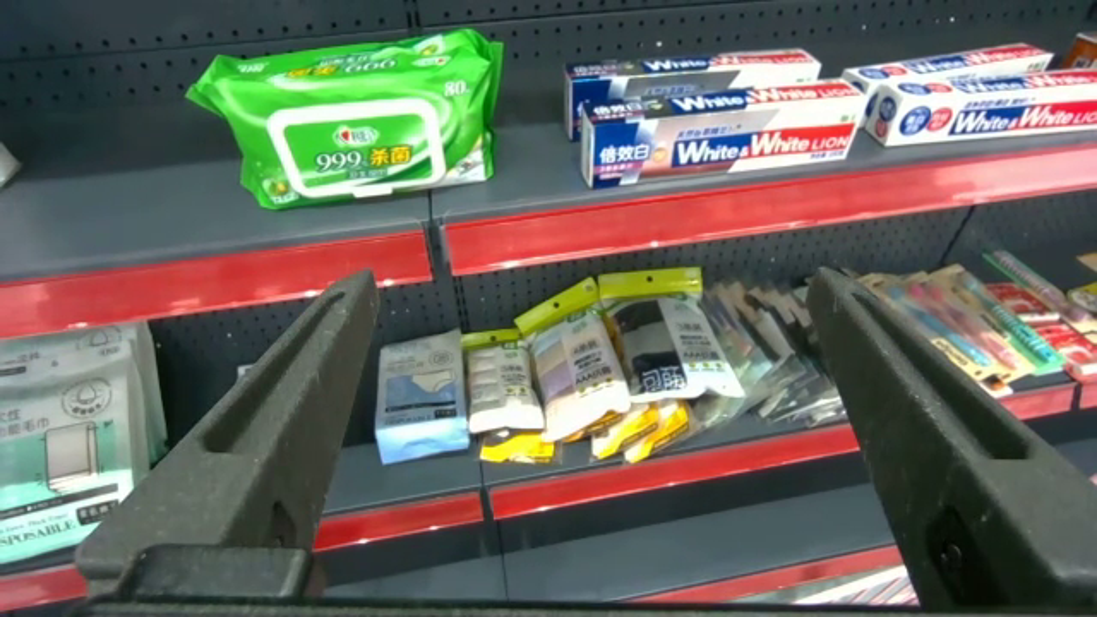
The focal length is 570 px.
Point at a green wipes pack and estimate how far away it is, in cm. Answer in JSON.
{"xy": [360, 119], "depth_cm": 38.4}
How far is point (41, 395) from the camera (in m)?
0.69
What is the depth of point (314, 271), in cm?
41.4
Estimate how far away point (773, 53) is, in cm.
49.8
